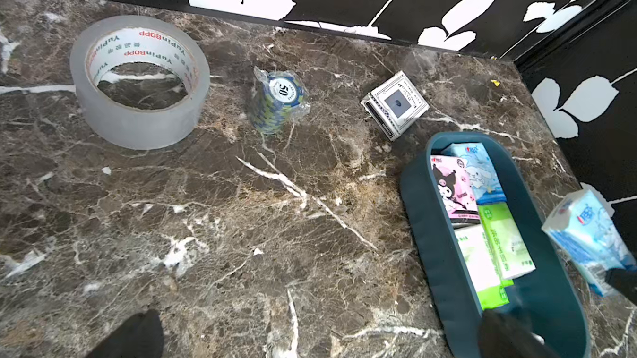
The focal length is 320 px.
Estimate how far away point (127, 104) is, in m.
0.283
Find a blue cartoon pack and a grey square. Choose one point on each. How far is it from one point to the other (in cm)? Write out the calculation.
Blue cartoon pack: at (587, 235), depth ≈ 27.1 cm
Grey square: at (396, 104), depth ≈ 42.5 cm
Gap across the image ≈ 18.0 cm
Depth gap = 42.5 − 27.1 = 15.4 cm
Distance = √(gap across the image² + depth gap²) = √(18.0² + 15.4²) = 23.7 cm
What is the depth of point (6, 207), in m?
0.215
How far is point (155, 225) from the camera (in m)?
0.252
